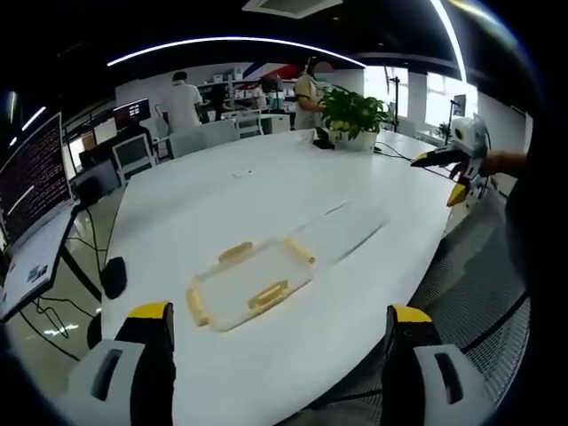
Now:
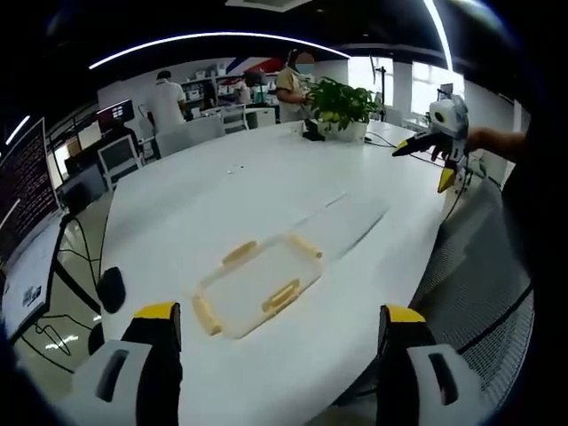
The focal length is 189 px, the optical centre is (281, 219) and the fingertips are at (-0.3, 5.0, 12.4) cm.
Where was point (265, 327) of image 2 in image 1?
[252, 324]
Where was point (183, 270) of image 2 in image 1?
[182, 265]
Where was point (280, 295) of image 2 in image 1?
[266, 293]
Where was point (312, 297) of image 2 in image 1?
[301, 299]
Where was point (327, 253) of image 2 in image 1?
[319, 258]
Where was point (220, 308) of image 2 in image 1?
[210, 302]
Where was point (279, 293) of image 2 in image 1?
[265, 292]
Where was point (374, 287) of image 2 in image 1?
[365, 295]
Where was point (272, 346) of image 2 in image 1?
[255, 342]
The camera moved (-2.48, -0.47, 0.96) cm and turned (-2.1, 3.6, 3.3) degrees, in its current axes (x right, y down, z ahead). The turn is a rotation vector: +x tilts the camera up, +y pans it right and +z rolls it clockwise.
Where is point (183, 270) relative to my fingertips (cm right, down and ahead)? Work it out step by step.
In image 1: (182, 265)
Lens distortion: significant, but it mostly cancels in the depth
Corrected for the turn = (182, 265) rotated by (2.1, -3.6, -3.3) degrees = (170, 265)
Parallax in x = 170 - 183 = -13 px
Pixels from centre = 170 - 281 = -111 px
Depth = (focal length * move right - pixels from centre * move ahead) / parallax = (189 * (-2.48) - (-111) * 0.96) / (-13) = (-468.72 - (-106.56)) / (-13) = -362.16 / (-13) = 27.9 cm
Right of the camera ≈ -16.5 cm
Down from the camera ≈ 8.5 cm
From the fingertips = (right, down, depth) - fingertips = (-16.5, 8.5, 27.9) - (-0.3, 5.0, 12.4) = (-16.2, 3.5, 15.5) cm
Between the fingers? no
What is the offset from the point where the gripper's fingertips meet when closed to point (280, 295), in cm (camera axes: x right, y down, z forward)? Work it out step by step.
In image 1: (266, 293)
Lens distortion: small
Corrected for the turn = (266, 293) rotated by (2.1, -3.6, -3.3) degrees = (258, 287)
Parallax in x = 258 - 280 = -22 px
Pixels from centre = 258 - 281 = -23 px
Depth = (focal length * move right - pixels from centre * move ahead) / parallax = (189 * (-2.48) - (-23) * 0.96) / (-22) = (-468.72 - (-22.08)) / (-22) = -446.64 / (-22) = 20.3 cm
Right of the camera ≈ -0.1 cm
Down from the camera ≈ 8.6 cm
From the fingertips = (right, down, depth) - fingertips = (-0.1, 8.6, 20.3) - (-0.3, 5.0, 12.4) = (0.2, 3.6, 7.9) cm
Between the fingers? no
